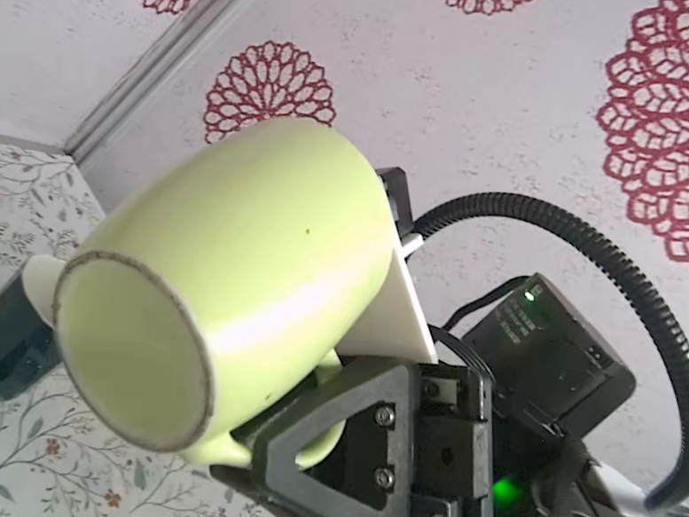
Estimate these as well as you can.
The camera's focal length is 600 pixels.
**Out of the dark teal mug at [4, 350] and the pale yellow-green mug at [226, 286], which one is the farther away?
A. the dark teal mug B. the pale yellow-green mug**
A

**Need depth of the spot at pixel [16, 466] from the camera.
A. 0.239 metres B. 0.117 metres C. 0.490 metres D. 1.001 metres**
C

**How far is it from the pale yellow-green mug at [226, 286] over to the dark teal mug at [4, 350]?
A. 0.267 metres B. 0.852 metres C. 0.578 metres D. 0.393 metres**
D

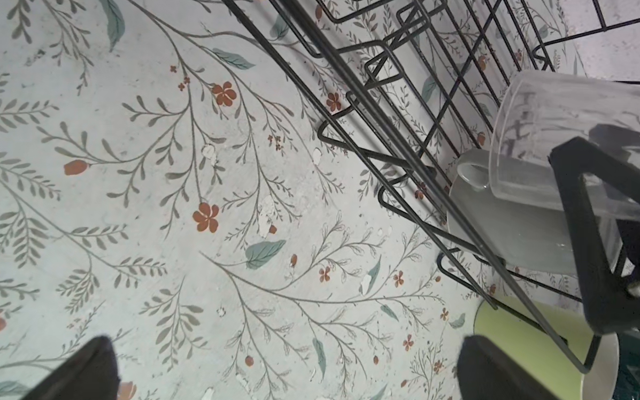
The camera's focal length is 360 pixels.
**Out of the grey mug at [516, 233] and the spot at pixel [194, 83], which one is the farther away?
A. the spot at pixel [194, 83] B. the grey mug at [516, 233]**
B

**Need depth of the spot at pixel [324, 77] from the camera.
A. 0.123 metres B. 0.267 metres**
B

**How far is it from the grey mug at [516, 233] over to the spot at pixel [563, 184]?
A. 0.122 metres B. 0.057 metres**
A

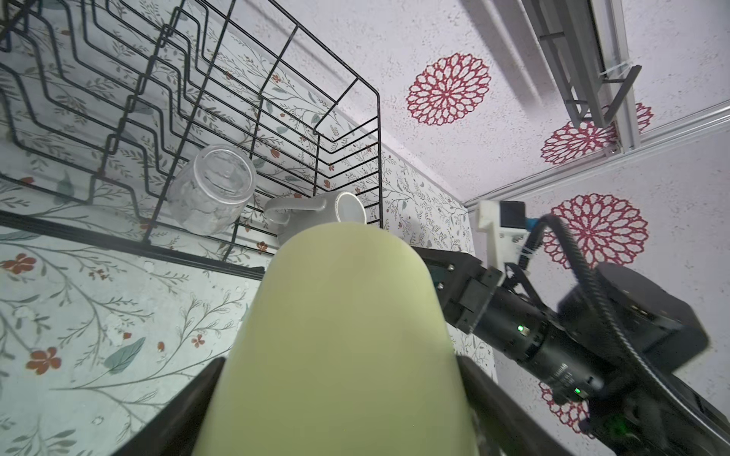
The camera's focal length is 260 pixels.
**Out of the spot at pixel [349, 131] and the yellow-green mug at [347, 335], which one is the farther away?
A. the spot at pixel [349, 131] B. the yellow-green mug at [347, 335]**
A

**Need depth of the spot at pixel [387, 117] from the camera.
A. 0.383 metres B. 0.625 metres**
B

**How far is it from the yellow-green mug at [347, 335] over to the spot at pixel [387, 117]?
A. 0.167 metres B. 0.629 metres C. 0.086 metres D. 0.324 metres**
B

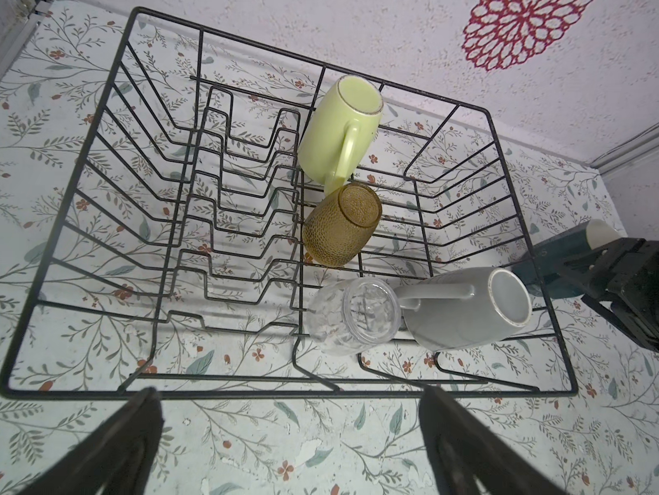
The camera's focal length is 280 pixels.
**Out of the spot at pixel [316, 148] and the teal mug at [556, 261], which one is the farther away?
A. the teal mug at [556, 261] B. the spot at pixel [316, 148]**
A

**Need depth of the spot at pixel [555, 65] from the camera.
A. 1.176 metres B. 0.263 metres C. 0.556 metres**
C

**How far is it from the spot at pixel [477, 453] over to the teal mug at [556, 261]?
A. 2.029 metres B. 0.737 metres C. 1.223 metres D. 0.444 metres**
D

